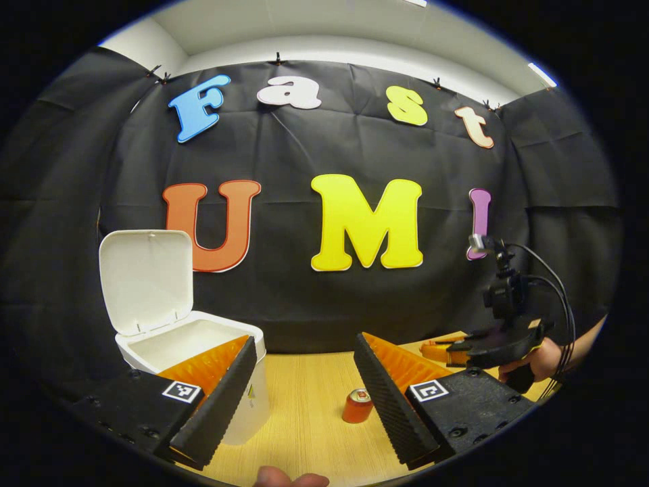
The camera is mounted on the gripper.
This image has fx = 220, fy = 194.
Q: Can you tell how far the pop can at <358, 405> is from the camera?
A: It's about 313 mm away.
Q: what's the real distance the bin at <177, 345> to the pop can at <358, 405>
A: Looks like 384 mm.
Q: Which is nearer to us in this shot, the bin at <177, 345> or the spot at <246, 111>?
A: The bin at <177, 345> is closer.
Q: I'm trying to figure out if the spot at <326, 112> or the spot at <363, 338> is closer to the camera. Which?
A: Looks like the spot at <363, 338>.
Q: Report the depth value at the spot at <339, 168>.
A: Roughly 622 mm from the viewpoint.
Q: Which is the closer of the two, the spot at <447, 302> or the spot at <182, 145>?
A: The closer one is the spot at <182, 145>.
Q: what depth is the spot at <343, 157> at
A: About 625 mm.
